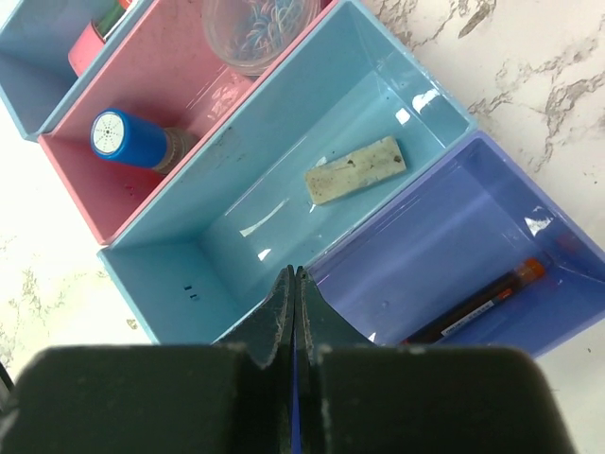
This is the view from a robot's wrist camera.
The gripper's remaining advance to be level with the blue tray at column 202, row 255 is 66mm.
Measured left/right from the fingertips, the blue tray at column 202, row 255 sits 63mm to the left.
